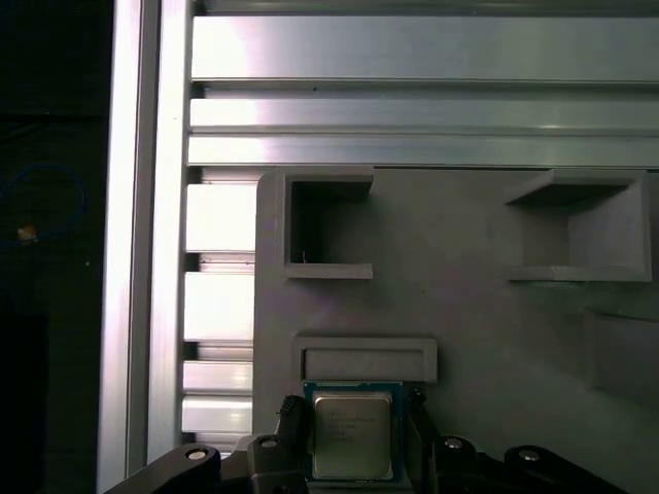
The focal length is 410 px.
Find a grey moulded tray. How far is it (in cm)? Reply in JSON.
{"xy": [584, 218], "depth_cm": 16.2}
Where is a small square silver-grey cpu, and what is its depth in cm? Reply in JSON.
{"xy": [351, 421], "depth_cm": 15.0}
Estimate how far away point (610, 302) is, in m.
0.173
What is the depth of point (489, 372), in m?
0.173
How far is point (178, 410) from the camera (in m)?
0.183
